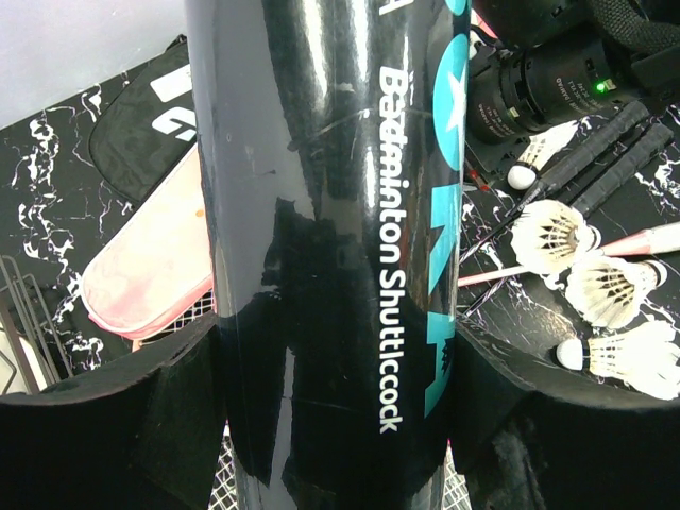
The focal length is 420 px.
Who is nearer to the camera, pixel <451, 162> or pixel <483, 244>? pixel <451, 162>
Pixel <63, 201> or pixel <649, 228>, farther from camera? pixel <63, 201>
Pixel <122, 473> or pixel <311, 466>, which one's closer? pixel <122, 473>
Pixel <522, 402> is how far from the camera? approx. 0.077 m
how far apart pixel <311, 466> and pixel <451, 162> approx. 0.077 m
